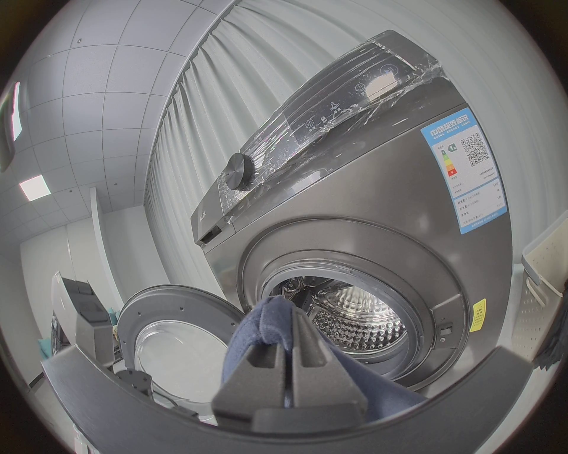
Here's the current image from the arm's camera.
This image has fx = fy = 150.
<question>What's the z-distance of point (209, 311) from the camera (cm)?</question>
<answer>31.0</answer>
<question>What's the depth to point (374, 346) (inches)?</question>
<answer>11.9</answer>
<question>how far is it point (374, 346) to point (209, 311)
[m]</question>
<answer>0.429</answer>
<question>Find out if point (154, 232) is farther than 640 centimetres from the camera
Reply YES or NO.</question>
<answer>NO</answer>
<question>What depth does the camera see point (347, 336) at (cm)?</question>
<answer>40.1</answer>
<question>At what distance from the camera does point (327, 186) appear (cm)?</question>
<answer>16.9</answer>
